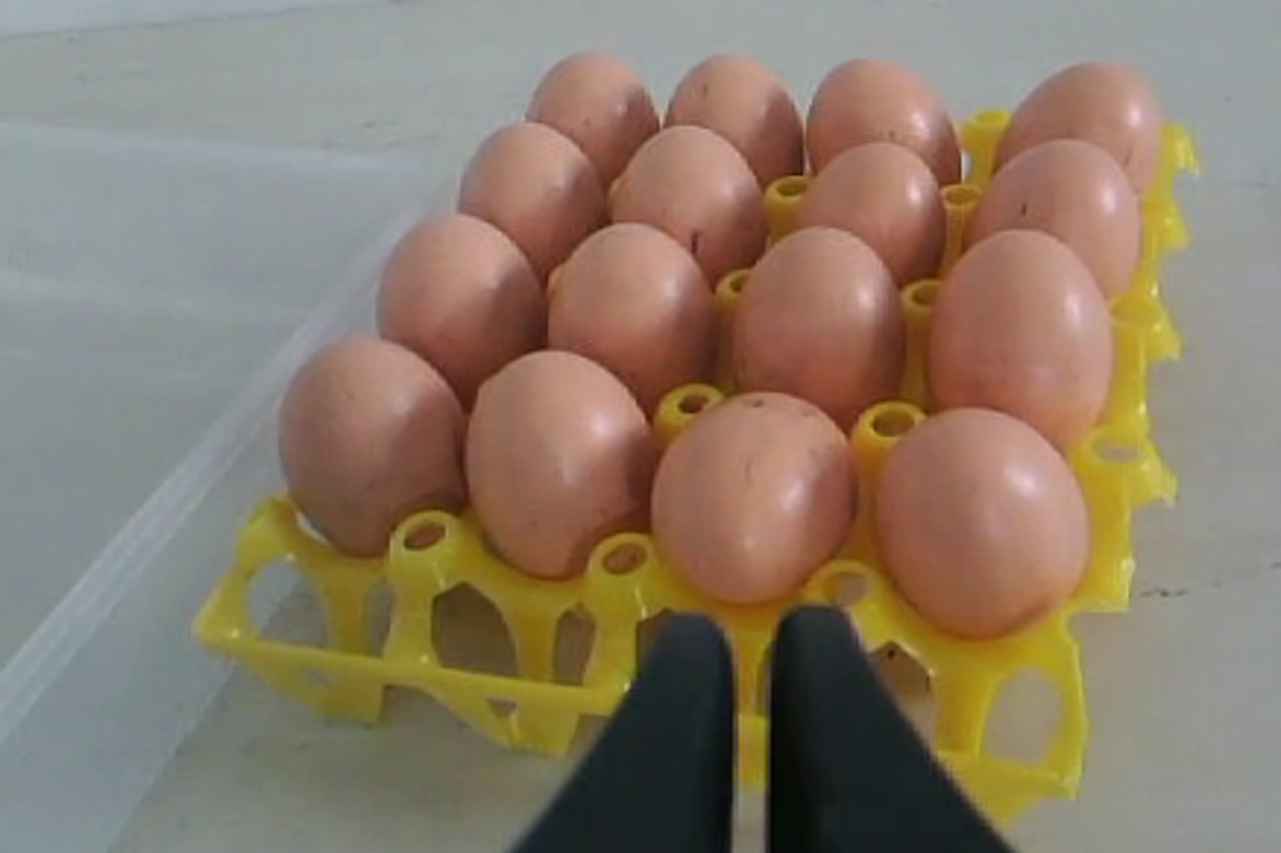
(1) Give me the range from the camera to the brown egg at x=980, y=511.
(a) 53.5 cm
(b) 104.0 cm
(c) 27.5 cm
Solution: (c) 27.5 cm
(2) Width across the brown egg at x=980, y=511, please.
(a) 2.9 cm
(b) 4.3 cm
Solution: (b) 4.3 cm
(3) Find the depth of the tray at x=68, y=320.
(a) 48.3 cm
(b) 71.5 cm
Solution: (a) 48.3 cm
